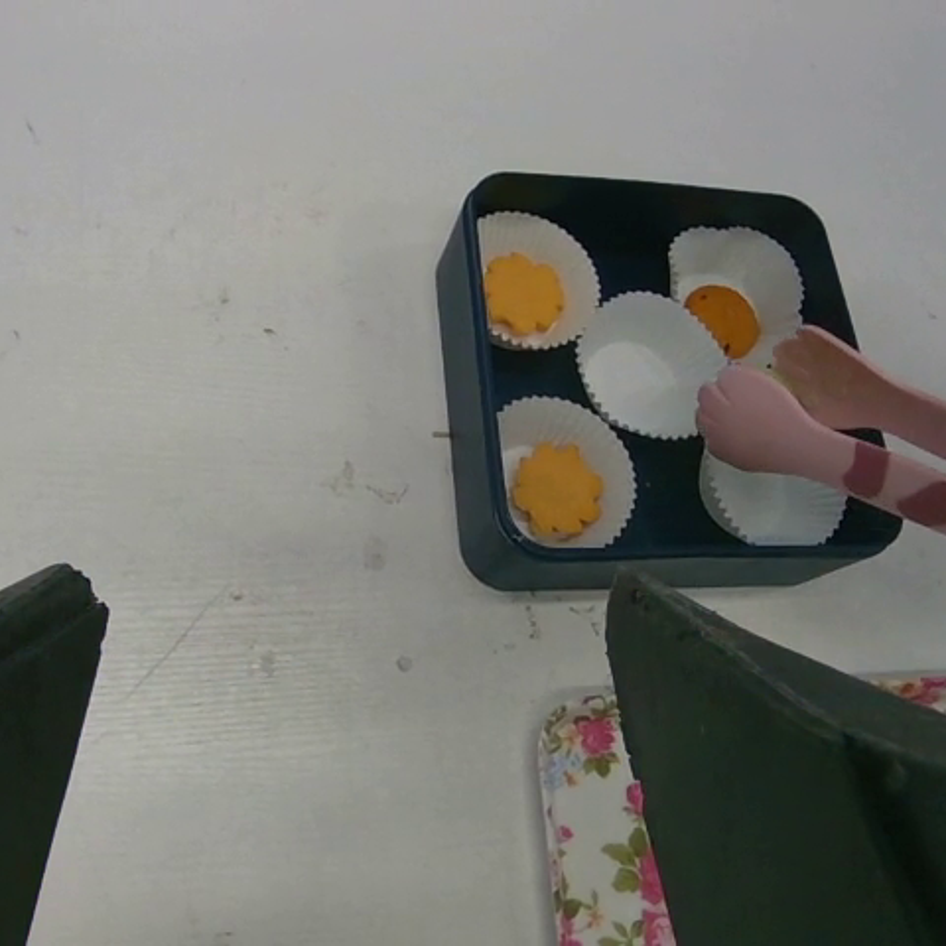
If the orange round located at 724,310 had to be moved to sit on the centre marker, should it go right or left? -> left
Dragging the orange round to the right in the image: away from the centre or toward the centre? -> away from the centre
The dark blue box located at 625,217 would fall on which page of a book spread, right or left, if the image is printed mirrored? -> left
